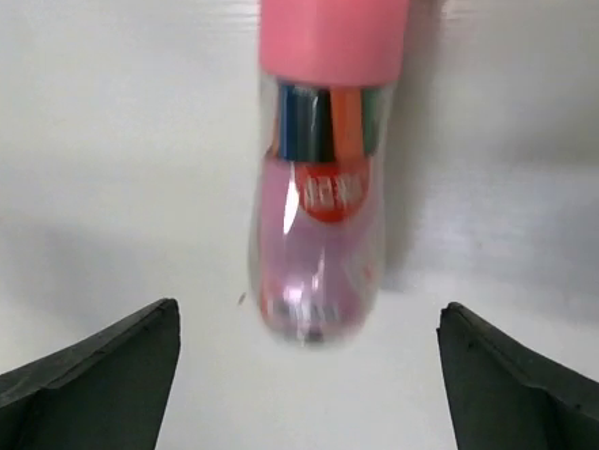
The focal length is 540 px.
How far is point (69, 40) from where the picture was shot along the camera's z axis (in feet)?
0.738

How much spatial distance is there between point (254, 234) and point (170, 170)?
0.237 feet

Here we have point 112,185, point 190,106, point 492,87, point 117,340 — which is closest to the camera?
point 117,340

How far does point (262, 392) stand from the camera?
277mm

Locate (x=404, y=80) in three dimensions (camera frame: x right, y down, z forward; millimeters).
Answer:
(34, -46, 170)

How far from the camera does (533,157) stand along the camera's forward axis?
0.532ft

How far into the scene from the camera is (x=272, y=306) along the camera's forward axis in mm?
181

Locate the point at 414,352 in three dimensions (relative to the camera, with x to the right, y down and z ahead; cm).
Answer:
(4.8, 5.3, 21.9)

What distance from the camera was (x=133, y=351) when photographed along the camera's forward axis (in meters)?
0.117

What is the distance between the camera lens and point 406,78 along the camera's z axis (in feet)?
0.556

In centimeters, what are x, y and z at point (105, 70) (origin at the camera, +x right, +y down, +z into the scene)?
(-7.9, -6.3, 22.4)

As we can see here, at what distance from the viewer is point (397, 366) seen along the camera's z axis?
227 millimetres

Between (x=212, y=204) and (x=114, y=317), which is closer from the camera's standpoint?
(x=212, y=204)

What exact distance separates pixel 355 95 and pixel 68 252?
0.696 ft

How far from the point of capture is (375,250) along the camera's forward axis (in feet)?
0.579

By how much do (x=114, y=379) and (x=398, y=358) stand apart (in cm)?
14.4

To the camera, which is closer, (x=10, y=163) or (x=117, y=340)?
(x=117, y=340)

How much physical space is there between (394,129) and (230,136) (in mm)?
67

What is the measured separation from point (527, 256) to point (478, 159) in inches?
1.50

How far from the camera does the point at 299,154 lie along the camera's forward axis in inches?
6.02

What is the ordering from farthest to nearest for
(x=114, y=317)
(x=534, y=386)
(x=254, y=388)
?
(x=114, y=317) > (x=254, y=388) > (x=534, y=386)

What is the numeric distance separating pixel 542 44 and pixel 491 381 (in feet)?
0.326

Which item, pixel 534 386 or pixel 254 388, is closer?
pixel 534 386
